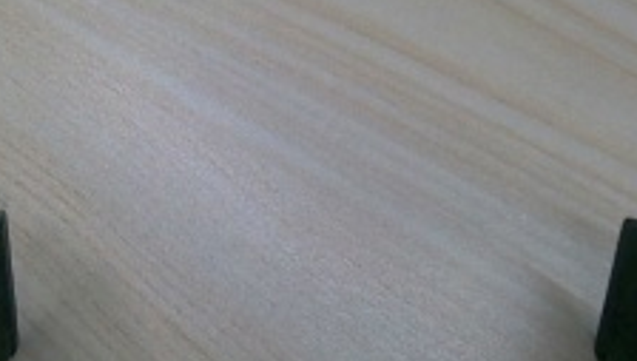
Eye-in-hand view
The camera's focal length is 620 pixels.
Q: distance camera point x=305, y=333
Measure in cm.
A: 9.8
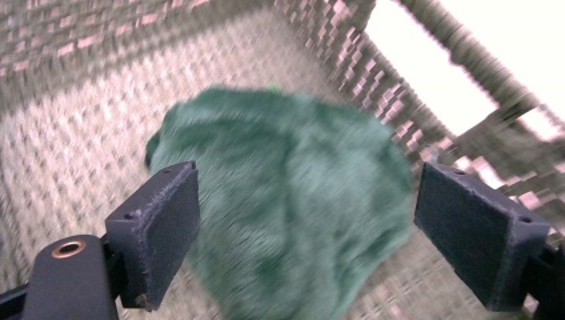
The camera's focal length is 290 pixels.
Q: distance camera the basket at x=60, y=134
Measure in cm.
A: 22.2
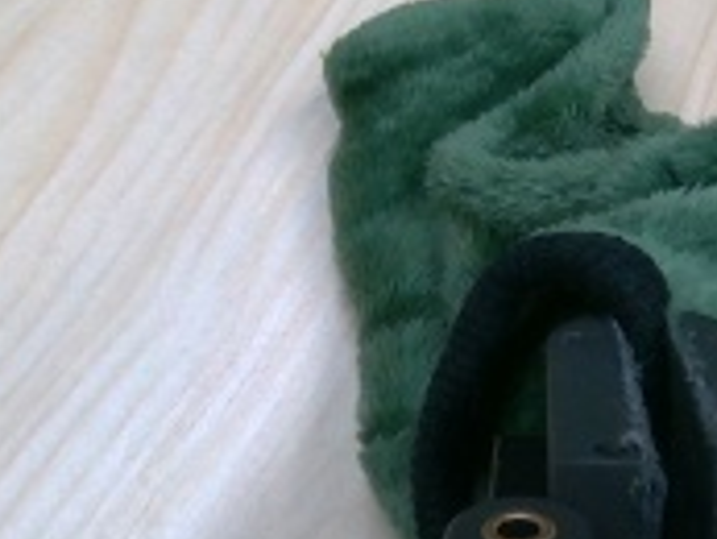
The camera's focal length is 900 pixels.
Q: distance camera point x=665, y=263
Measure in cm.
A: 14.2
